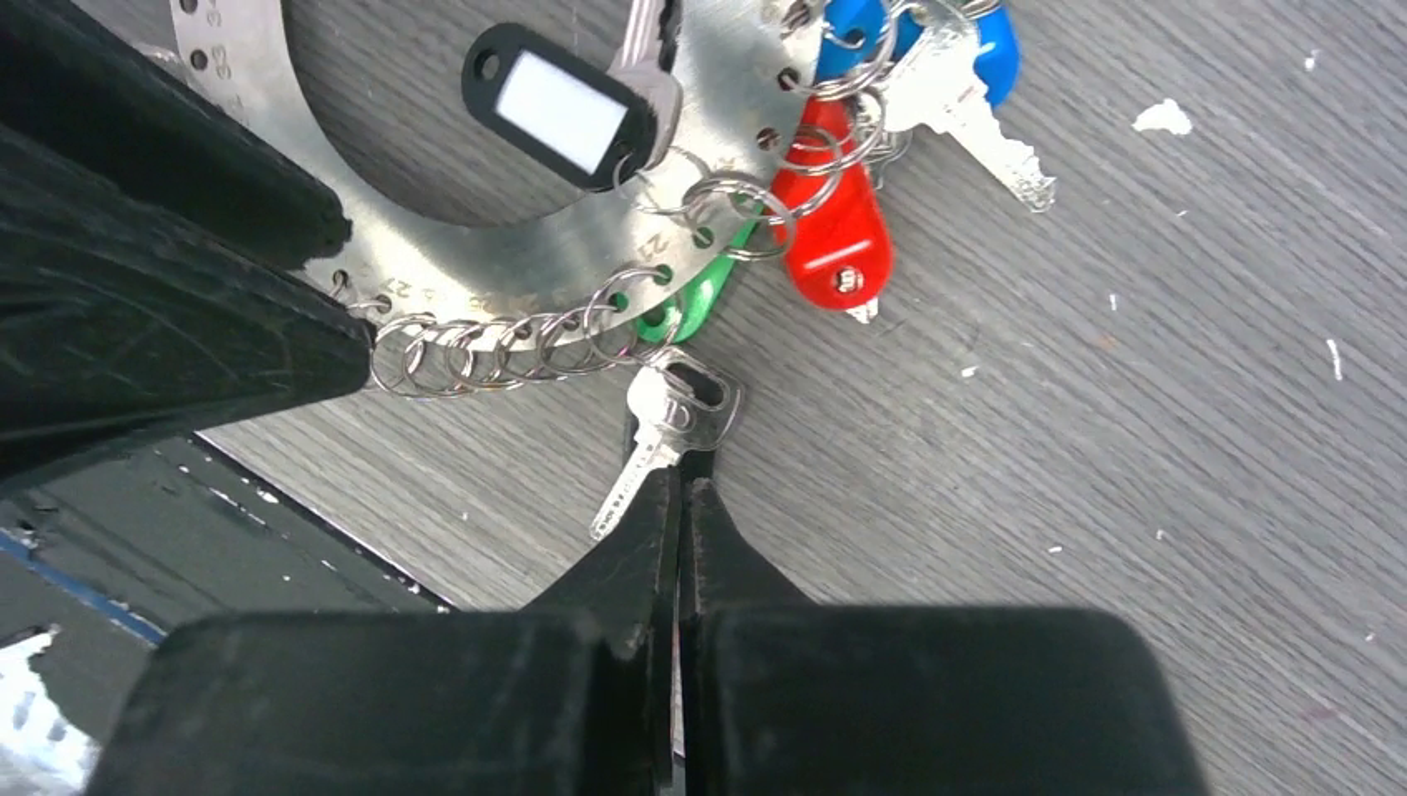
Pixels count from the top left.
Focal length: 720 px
Question: Jaw opening for the black tag?
Answer: 0.02m.

Question: How far from the red-headed key at pixel (x=837, y=261) is the black tag at pixel (x=540, y=95)?
Answer: 0.07m.

